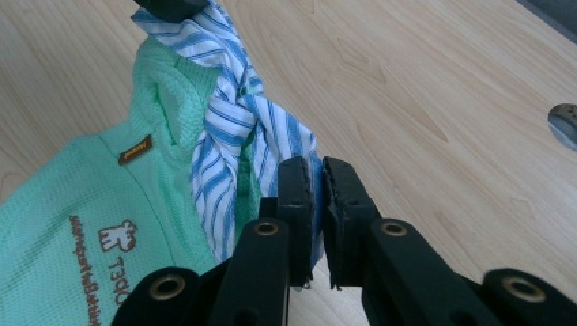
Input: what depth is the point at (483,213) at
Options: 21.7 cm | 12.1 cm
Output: 21.7 cm
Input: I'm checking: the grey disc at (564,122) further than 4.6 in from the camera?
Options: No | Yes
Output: Yes
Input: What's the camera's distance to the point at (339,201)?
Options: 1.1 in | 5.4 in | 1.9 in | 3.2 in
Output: 3.2 in
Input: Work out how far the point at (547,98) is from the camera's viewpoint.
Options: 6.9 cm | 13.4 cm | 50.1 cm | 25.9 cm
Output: 25.9 cm
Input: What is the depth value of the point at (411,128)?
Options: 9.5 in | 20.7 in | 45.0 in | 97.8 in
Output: 9.5 in
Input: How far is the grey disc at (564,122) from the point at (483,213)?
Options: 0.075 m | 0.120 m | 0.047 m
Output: 0.120 m
